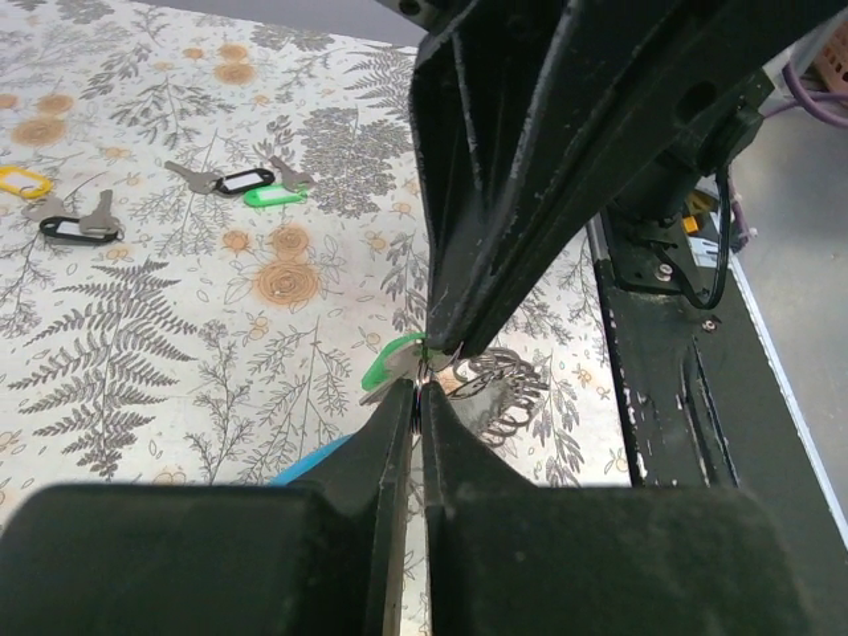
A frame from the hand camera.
the black tag at pixel x=233, y=184 left or right of hand: left
fingertips → the green key tag at pixel x=272, y=195: 31.3 cm
the black tag at pixel x=233, y=184 along-axis offset from the fingertips: 26.7 cm
fingertips → the yellow tag at pixel x=24, y=179: 40.2 cm
